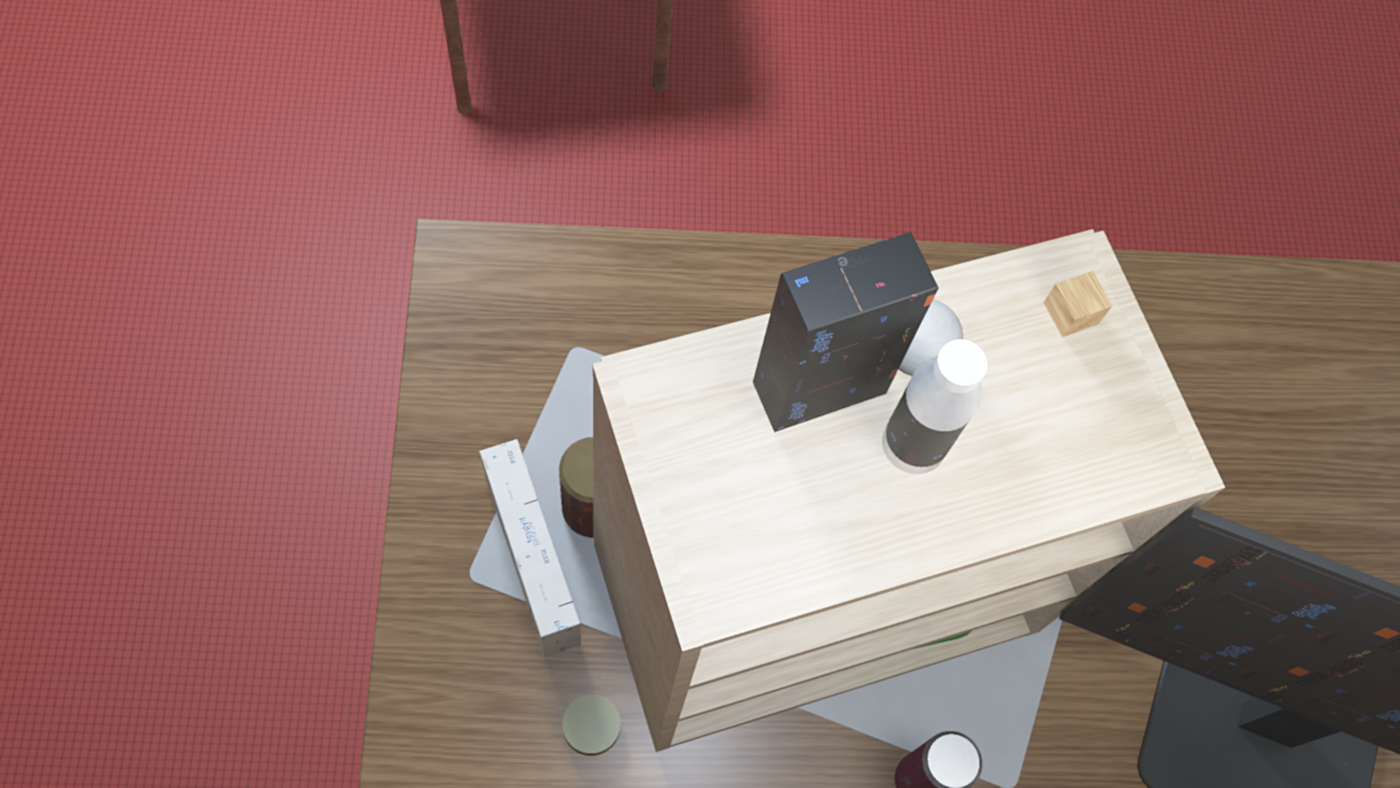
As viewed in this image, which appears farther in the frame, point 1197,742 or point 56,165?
point 56,165

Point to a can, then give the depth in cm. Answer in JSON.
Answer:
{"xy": [941, 763], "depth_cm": 122.1}

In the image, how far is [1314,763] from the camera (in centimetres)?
136.9

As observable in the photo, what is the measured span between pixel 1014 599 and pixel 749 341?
41.0 centimetres

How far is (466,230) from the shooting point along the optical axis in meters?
1.54

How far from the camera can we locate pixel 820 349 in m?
0.87

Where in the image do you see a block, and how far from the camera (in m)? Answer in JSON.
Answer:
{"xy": [1077, 303], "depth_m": 1.008}

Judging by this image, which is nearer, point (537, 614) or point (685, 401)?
point (685, 401)

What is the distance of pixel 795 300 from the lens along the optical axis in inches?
32.98

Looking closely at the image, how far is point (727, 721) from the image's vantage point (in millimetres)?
1341

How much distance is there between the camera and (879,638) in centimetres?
123.3

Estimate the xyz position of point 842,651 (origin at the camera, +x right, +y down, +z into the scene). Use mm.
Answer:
(125, 225, 1227)

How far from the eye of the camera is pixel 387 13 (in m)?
2.77

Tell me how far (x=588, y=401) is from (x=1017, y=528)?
610 millimetres

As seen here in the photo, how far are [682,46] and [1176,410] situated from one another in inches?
76.49

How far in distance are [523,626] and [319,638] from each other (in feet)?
3.38

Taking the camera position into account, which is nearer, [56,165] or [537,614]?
[537,614]

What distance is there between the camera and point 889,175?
270.3 centimetres

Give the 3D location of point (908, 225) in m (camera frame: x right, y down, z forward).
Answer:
(0.396, -0.320, 2.663)
